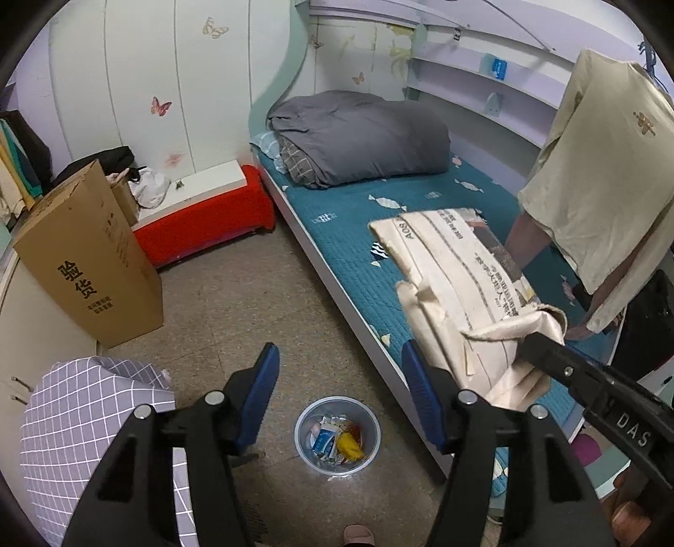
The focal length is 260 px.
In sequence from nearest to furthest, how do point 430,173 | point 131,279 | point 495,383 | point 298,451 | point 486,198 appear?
point 495,383, point 298,451, point 131,279, point 486,198, point 430,173

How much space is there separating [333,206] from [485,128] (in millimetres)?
1091

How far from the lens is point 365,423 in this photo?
2.393ft

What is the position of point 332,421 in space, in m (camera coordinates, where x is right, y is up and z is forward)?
(-0.025, -0.491, 0.809)

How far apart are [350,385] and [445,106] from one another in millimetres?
1760

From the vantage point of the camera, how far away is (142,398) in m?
0.270

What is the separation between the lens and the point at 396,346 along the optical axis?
2.091ft

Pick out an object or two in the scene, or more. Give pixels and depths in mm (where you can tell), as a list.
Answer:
- bed (337, 227): 921 mm
- translucent waste bin (337, 437): 763 mm
- tiled floor (235, 303): 1194 mm
- folded grey quilt (358, 134): 975 mm
- cardboard box (92, 256)

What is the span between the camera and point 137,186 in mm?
955

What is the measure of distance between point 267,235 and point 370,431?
1201 millimetres

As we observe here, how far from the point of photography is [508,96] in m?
0.889

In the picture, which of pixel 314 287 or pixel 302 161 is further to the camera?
pixel 314 287

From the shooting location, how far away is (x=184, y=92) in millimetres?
899

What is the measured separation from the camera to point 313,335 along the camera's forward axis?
1.108 m

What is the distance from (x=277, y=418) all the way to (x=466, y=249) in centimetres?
96.4

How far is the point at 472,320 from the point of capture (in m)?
0.121

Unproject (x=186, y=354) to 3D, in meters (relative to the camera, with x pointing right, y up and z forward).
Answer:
(-0.699, -0.338, 1.001)

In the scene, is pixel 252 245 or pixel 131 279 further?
pixel 252 245
